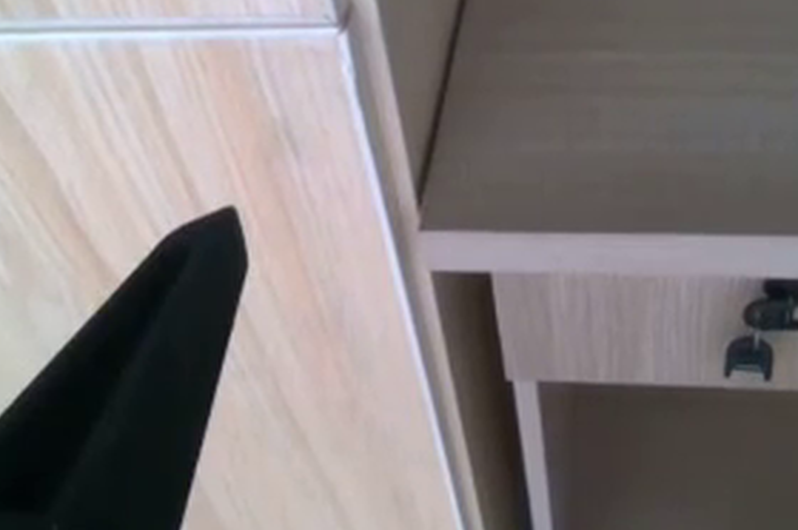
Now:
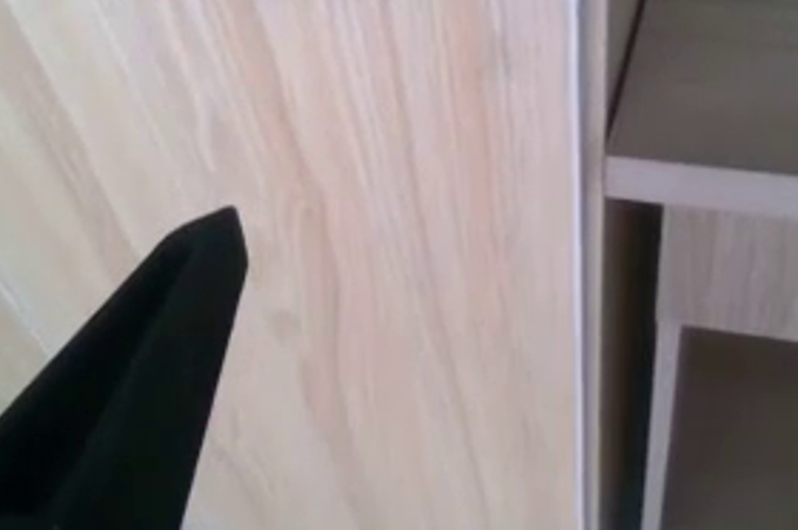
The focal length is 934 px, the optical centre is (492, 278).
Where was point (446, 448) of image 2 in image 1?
[321, 526]
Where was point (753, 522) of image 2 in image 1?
out of view
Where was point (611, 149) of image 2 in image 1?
[425, 222]
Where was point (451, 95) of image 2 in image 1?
[244, 185]
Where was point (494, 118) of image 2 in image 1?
[294, 204]
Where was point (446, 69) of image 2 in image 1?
[232, 160]
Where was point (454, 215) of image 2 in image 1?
[275, 302]
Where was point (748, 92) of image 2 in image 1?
[563, 144]
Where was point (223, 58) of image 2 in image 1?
out of view
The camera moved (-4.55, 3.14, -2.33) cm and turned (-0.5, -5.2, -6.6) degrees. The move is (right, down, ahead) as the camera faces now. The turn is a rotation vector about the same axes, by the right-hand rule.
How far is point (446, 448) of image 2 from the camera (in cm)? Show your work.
In image 1: (321, 526)
Lens distortion: small
With the camera's turn undone = (321, 526) rotated by (0.5, 5.2, 6.6) degrees = (381, 498)
Parallax in x = 381 - 446 = -65 px
Pixels from centre = 381 - 492 = -111 px
Depth = (focal length · move right - pixels from centre · move ahead) / parallax = (934 · (-4.55) - (-111) · (-2.33)) / (-65) = (-4249.7 - 258.63) / (-65) = -4508.33 / (-65) = 69.4 cm
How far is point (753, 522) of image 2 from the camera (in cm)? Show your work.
In image 1: out of view, so can't triangulate
Depth by eye ≈ 90.3 cm
